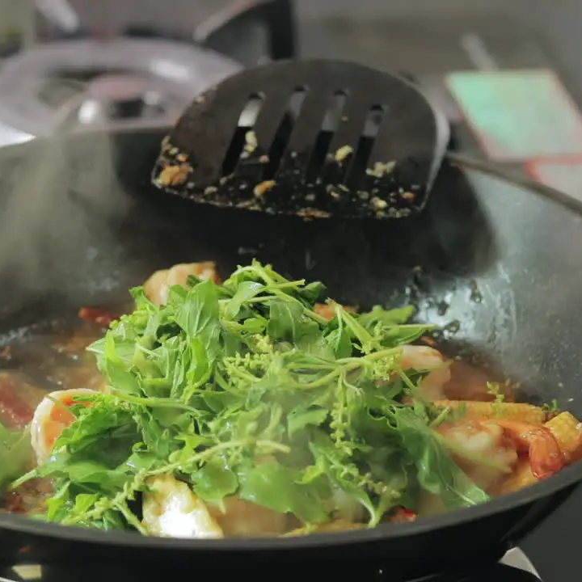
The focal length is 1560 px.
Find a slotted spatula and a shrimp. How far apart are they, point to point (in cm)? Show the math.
Slotted spatula: pixel (307, 142), depth ≈ 52.7 cm
Shrimp: pixel (502, 449), depth ≈ 45.3 cm
Gap across the image ≈ 11.1 cm
Depth gap = 52.7 - 45.3 = 7.4 cm
Distance = √(gap across the image² + depth gap²) = √(11.1² + 7.4²) = 13.3 cm
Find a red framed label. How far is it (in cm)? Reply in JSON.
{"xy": [547, 140], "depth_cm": 68.5}
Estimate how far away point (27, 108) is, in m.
0.61
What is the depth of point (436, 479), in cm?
41.8
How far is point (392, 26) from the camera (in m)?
0.80
